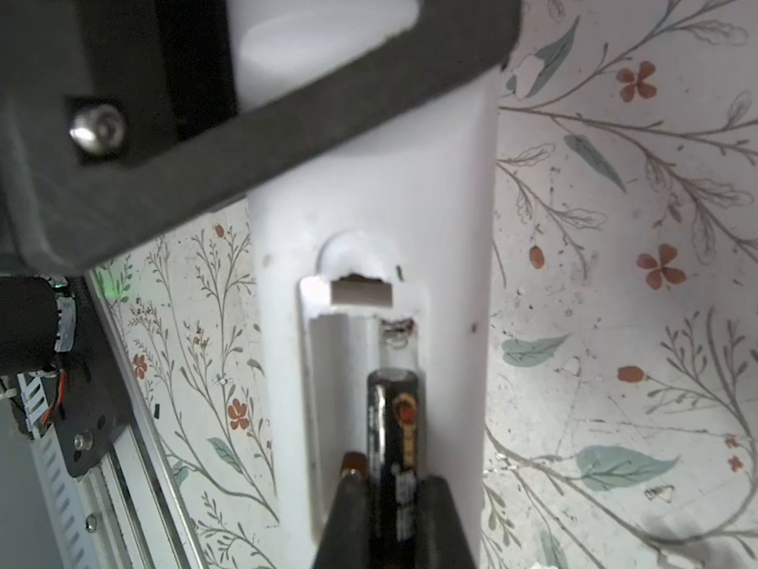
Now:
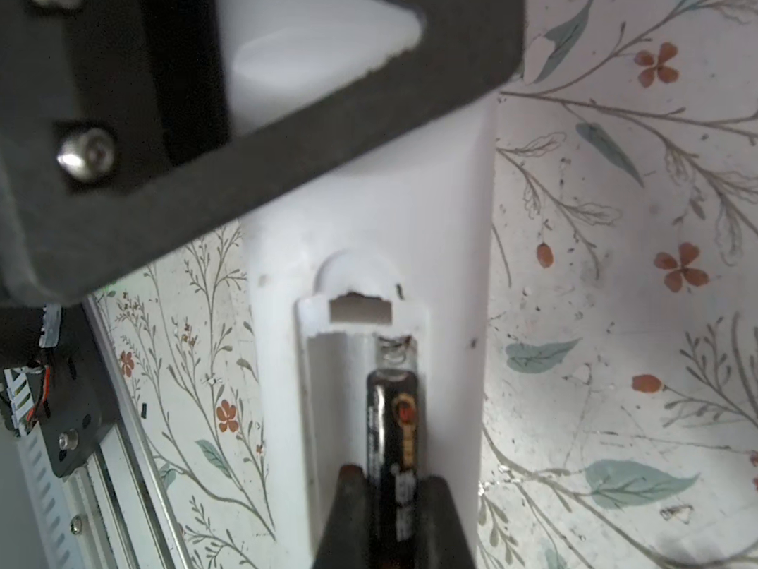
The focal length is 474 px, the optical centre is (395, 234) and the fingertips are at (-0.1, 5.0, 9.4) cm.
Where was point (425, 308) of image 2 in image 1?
[425, 290]
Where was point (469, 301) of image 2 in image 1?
[469, 284]
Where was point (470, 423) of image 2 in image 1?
[471, 407]
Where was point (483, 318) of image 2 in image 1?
[485, 310]
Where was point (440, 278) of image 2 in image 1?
[440, 259]
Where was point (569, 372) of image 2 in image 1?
[560, 365]
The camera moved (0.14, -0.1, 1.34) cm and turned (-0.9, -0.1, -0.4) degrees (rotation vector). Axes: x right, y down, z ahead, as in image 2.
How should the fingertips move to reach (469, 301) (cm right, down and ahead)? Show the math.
Same point in image 1: (469, 284)
Lens distortion: small, but non-square pixels can throw off triangulation
Depth ≈ 8.7 cm
Right of the camera = (x - centre x) * depth / focal length = (469 - 395) * 8.7 / 474 = 1.4 cm
Down from the camera = (y - centre y) * depth / focal length = (301 - 234) * 8.7 / 474 = 1.2 cm
Offset = (right, down, depth) - fingertips = (1.4, 1.2, 8.7) - (-0.1, 5.0, 9.4) = (1.5, -3.8, -0.7) cm
Would the fingertips close on that exact spot? no
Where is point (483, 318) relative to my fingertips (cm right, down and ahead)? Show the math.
Same point in image 1: (485, 310)
Lens distortion: small
With the camera's turn undone = (485, 310) rotated by (0.9, 0.1, 0.4) degrees = (485, 303)
Disparity in y = 303 - 318 = -15 px
Pixels from centre = 303 - 234 = 69 px
Depth = (focal length * move down - pixels from centre * move ahead) / disparity = (474 * (-0.1) - 69 * 1.34) / (-15) = (-47.4 - 92.46) / (-15) = -139.86 / (-15) = 9.3 cm
Right of the camera ≈ 1.7 cm
Down from the camera ≈ 1.5 cm
Offset = (right, down, depth) - fingertips = (1.7, 1.5, 9.3) - (-0.1, 5.0, 9.4) = (1.8, -3.5, -0.1) cm
Would the fingertips close on that exact spot? no
